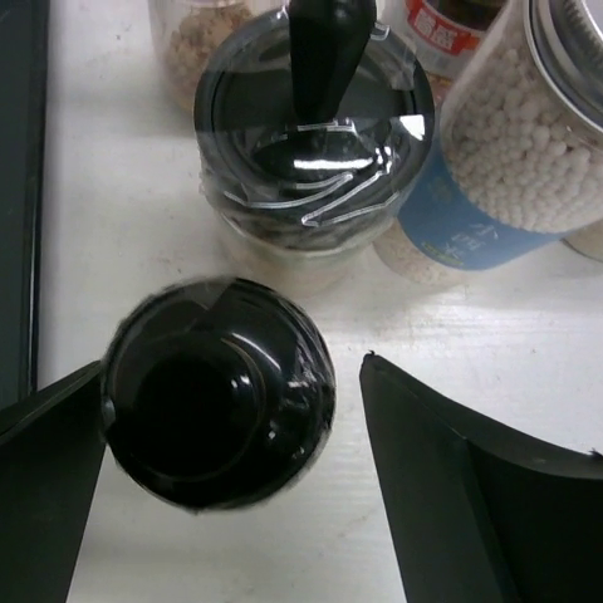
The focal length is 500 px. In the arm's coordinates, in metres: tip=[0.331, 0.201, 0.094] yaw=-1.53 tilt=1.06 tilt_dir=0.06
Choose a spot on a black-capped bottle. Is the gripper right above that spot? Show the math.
Black-capped bottle: at (217, 392)
Going straight down, the gripper lands at: (236, 369)
Gap right in the picture ≈ 0.000 m
Gap up in the picture ≈ -0.007 m
Picture right, in the arm's axes = (cos(yaw), sin(yaw)) = (cos(-1.53), sin(-1.53)) = (0.041, -0.999)
Picture up, in the arm's axes = (-sin(yaw), cos(yaw)) = (0.999, 0.041)
Move = gap right × picture right + gap up × picture up = 0.000 × (0.041, -0.999) + (-0.007) × (0.999, 0.041) = (-0.007, 0.000) m
New position = tip + move = (0.331, 0.201) + (-0.007, 0.000) = (0.324, 0.201) m
Length of the move = √((-0.007)² + 0.000²) = 0.007 m
Lined up (within 0.02 m)? 0.007 < 0.02, so yes
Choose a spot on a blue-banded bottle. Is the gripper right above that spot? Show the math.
Blue-banded bottle: at (528, 138)
Going straight down, the gripper lands at: (236, 369)
Gap right in the picture ≈ 0.067 m
Gap up in the picture ≈ 0.046 m
Picture right, in the arm's axes = (cos(yaw), sin(yaw)) = (cos(-1.53), sin(-1.53)) = (0.041, -0.999)
Picture up, in the arm's axes = (-sin(yaw), cos(yaw)) = (0.999, 0.041)
Move = gap right × picture right + gap up × picture up = 0.067 × (0.041, -0.999) + 0.046 × (0.999, 0.041) = (0.049, -0.065) m
New position = tip + move = (0.331, 0.201) + (0.049, -0.065) = (0.380, 0.136) m
Length of the move = √(0.049² + (-0.065)²) = 0.081 m
Lined up (within 0.02 m)? 0.081 ≥ 0.02, so no
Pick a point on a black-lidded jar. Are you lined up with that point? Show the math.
Black-lidded jar: at (314, 138)
Going straight down, the gripper lands at: (236, 369)
Gap right in the picture ≈ 0.021 m
Gap up in the picture ≈ 0.054 m
Picture right, in the arm's axes = (cos(yaw), sin(yaw)) = (cos(-1.53), sin(-1.53)) = (0.041, -0.999)
Picture up, in the arm's axes = (-sin(yaw), cos(yaw)) = (0.999, 0.041)
Move = gap right × picture right + gap up × picture up = 0.021 × (0.041, -0.999) + 0.054 × (0.999, 0.041) = (0.055, -0.019) m
New position = tip + move = (0.331, 0.201) + (0.055, -0.019) = (0.386, 0.182) m
Length of the move = √(0.055² + (-0.019)²) = 0.058 m
Lined up (within 0.02 m)? 0.058 ≥ 0.02, so no
